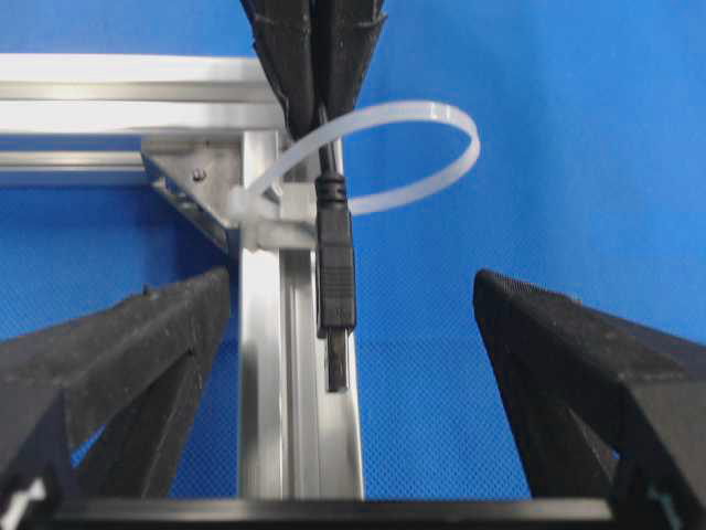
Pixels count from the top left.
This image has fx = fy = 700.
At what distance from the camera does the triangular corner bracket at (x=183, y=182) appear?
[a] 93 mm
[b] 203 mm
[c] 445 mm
[b] 203 mm
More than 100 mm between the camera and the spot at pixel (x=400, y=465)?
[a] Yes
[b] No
[a] Yes
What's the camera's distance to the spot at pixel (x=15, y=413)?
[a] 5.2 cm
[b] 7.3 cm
[b] 7.3 cm
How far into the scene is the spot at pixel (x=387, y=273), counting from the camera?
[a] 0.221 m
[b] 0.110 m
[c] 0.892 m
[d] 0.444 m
[a] 0.221 m
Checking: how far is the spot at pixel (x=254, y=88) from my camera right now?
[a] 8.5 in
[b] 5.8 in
[a] 8.5 in
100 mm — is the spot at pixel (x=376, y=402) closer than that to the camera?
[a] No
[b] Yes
[a] No
